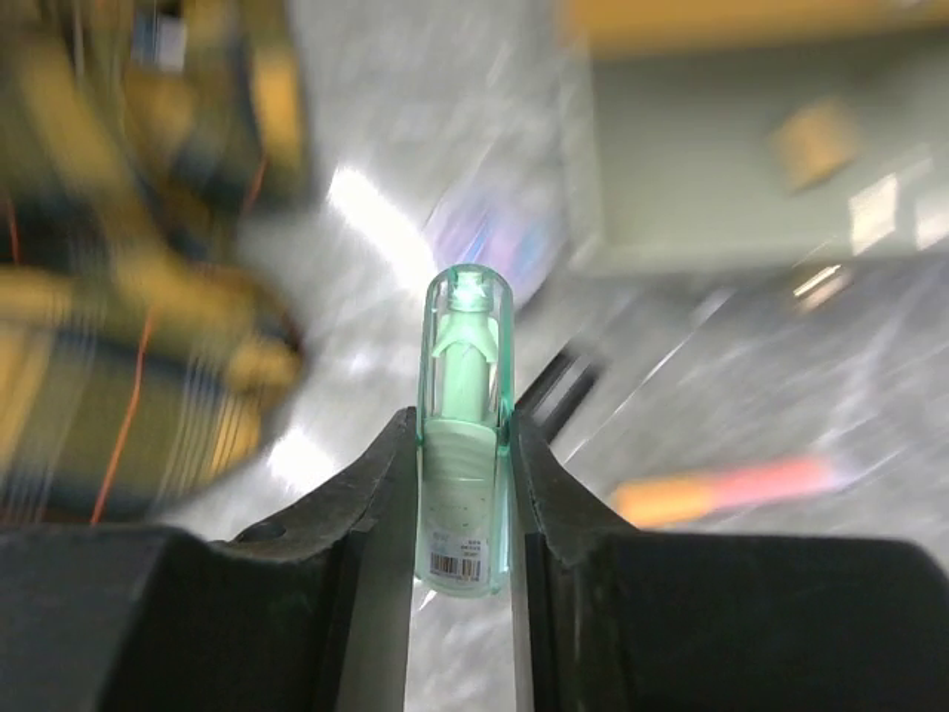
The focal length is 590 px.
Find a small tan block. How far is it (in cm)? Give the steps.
Pixel: (816, 141)
Edges: (799, 110), (831, 174)
Apparent size = sqrt((831 - 799)**2 + (174 - 110)**2) = 72 px
Real size ~ 3.9 cm
Depth = focal length * real size / apparent size = 590 * 3.9 / 72 = 32.0 cm
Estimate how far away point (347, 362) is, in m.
0.307
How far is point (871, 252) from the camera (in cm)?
31.6
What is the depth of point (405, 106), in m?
0.318
